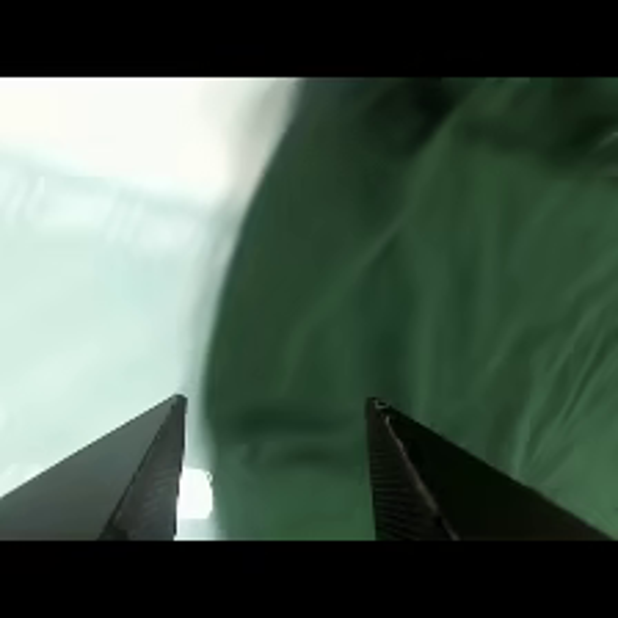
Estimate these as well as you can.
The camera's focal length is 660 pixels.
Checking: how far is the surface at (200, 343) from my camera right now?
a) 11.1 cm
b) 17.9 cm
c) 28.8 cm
c
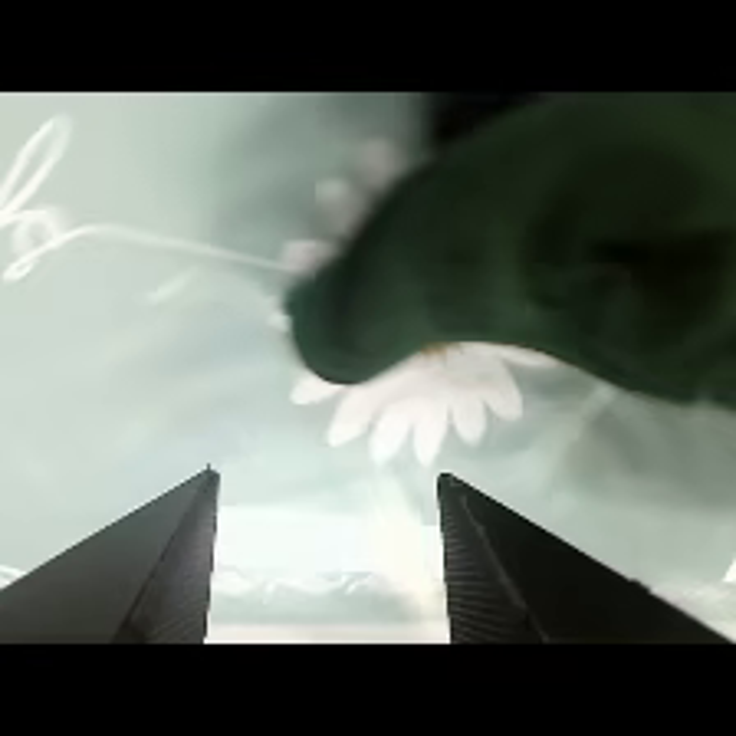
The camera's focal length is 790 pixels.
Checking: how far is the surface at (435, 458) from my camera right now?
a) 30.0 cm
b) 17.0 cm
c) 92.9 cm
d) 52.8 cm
a
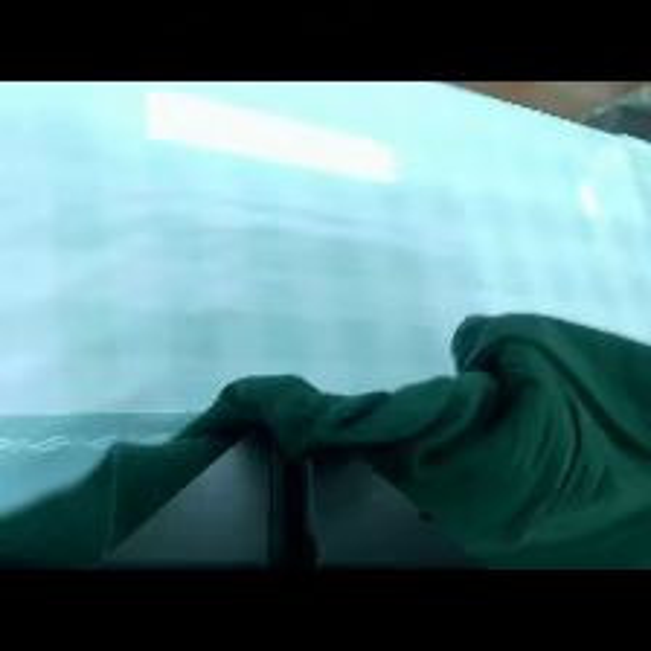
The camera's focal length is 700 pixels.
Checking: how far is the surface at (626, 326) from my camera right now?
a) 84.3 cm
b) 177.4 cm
a
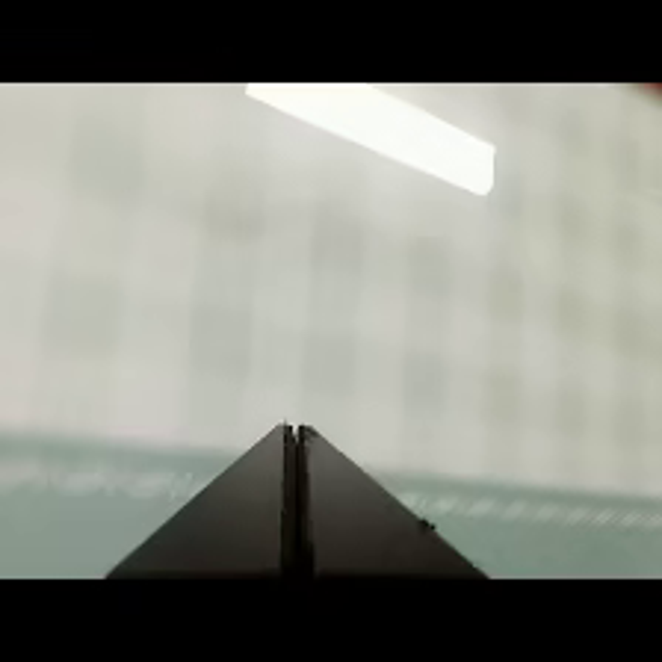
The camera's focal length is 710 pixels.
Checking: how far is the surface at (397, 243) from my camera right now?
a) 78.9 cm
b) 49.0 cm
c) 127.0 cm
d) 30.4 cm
b
